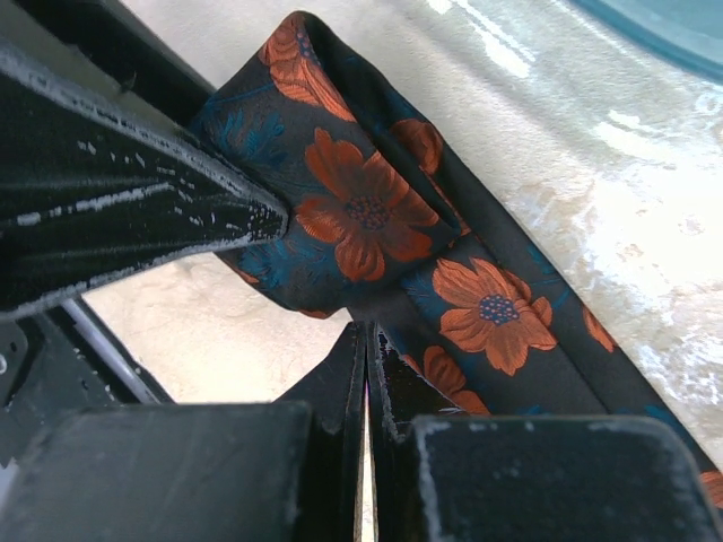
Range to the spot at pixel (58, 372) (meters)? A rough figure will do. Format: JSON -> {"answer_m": 0.26}
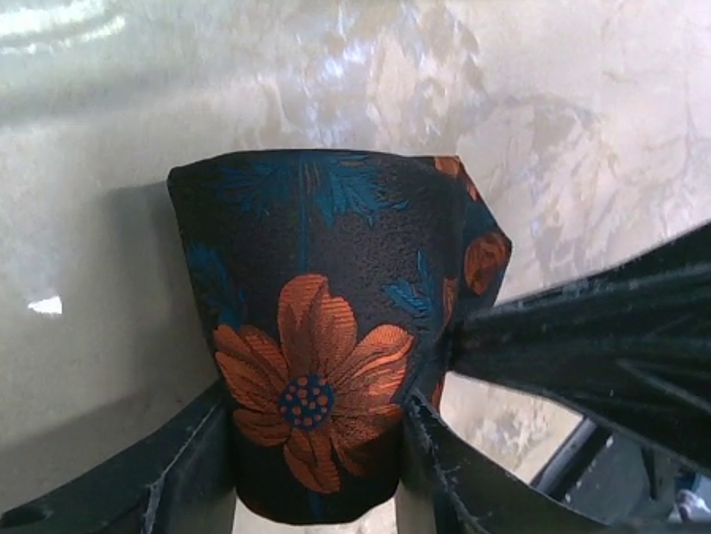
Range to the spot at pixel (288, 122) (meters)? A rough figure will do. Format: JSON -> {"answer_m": 0.17}
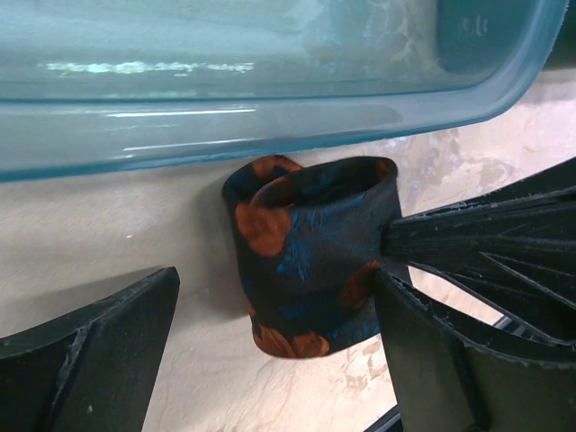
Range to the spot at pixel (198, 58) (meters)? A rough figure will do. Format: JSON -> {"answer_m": 0.15}
